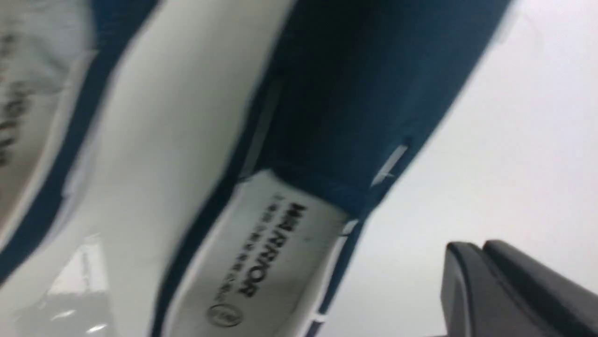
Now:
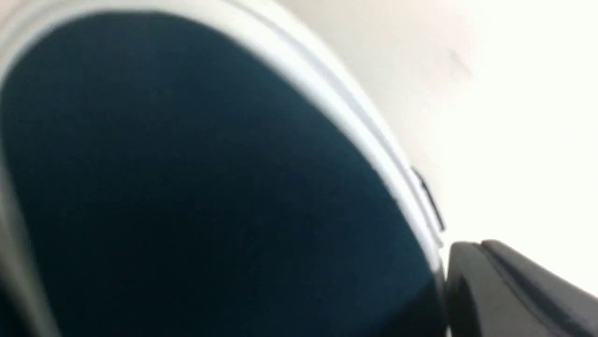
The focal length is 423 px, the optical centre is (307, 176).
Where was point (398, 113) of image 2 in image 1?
out of view
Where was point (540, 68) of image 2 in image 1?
out of view
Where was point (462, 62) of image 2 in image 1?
out of view
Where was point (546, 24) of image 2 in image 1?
out of view
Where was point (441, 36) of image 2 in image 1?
out of view
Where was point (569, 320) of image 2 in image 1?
on the gripper
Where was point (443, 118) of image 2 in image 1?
out of view
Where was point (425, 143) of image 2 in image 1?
out of view
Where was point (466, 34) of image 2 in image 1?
out of view
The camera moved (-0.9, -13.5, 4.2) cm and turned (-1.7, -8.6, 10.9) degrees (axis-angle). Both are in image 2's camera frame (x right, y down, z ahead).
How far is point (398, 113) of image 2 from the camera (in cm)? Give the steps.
Same point in image 1: out of view, so can't triangulate
Estimated depth ≈ 12.2 cm
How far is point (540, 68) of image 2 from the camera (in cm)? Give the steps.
Same point in image 1: out of view, so can't triangulate
Estimated depth ≈ 12.2 cm
